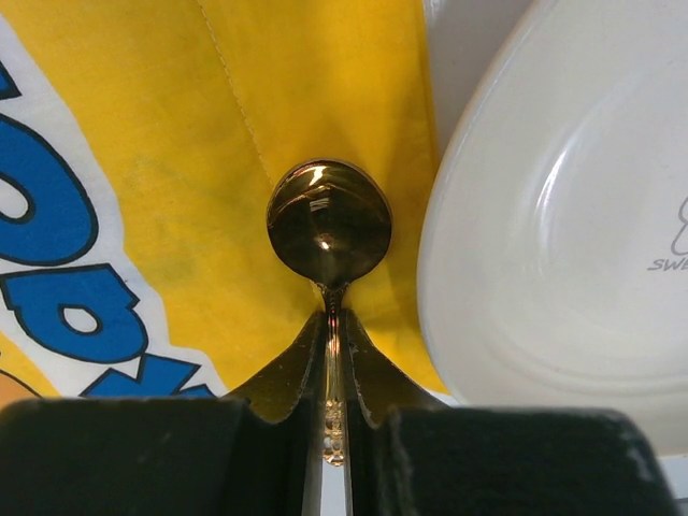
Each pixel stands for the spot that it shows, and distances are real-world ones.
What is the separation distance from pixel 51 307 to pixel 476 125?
0.144m

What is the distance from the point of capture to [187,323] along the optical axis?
0.472ft

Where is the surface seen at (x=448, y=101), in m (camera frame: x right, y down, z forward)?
(0.026, -0.040, 0.103)

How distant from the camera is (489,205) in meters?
0.122

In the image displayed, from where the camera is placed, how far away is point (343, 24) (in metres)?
0.093

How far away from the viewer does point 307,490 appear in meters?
0.064

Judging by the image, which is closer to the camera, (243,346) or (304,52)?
(304,52)

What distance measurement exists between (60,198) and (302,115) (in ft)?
0.233

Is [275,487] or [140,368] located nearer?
[275,487]

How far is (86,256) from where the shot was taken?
0.126 meters

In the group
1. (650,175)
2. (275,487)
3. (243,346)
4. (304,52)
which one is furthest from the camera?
(243,346)

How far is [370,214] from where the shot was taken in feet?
0.373

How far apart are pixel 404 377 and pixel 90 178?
3.77 inches

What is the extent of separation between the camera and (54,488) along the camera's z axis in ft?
0.098

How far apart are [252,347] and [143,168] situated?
73mm

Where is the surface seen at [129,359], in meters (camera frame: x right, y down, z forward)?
(-0.079, 0.036, 0.154)

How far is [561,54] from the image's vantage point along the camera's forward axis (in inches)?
3.90

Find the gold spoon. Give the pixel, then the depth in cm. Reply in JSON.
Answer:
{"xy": [328, 220], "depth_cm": 11.4}
